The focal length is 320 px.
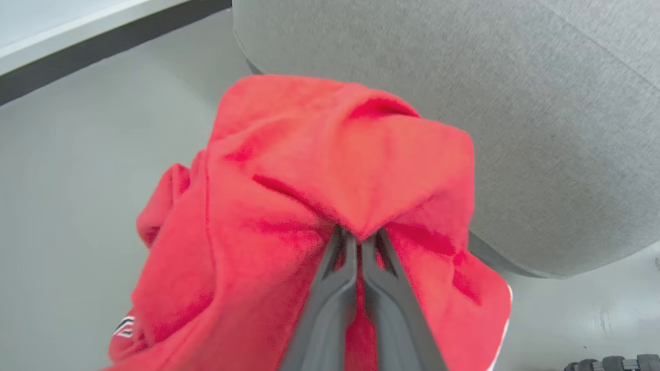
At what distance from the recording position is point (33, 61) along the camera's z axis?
1.503 feet

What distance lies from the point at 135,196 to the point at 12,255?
142 millimetres

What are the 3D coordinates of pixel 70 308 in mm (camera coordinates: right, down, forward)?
(-284, 134, 351)

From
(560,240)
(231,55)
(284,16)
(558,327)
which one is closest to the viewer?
(560,240)

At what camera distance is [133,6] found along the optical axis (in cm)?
51.8

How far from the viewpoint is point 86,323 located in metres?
0.346

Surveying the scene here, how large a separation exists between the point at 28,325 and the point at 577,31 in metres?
0.586

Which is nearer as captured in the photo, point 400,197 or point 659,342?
point 400,197

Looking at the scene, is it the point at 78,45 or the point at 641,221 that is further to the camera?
the point at 78,45

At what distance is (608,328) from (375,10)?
59.7 centimetres

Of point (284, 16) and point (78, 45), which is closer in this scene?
point (284, 16)

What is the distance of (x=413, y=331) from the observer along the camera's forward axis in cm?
6.2

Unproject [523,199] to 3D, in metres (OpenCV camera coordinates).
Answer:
(0.194, 0.014, 0.307)

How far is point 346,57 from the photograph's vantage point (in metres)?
0.341

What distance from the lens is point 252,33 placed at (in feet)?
1.352

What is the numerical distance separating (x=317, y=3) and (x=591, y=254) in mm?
381

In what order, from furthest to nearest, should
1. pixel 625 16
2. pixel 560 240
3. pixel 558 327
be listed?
pixel 558 327
pixel 560 240
pixel 625 16

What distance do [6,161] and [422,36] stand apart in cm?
52.7

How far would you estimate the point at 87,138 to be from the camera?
1.519 feet

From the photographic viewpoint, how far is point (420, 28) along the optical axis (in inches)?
11.15

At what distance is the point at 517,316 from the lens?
45.4 centimetres

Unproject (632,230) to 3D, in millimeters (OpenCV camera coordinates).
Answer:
(283, 41, 271)

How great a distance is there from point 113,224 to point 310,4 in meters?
0.349
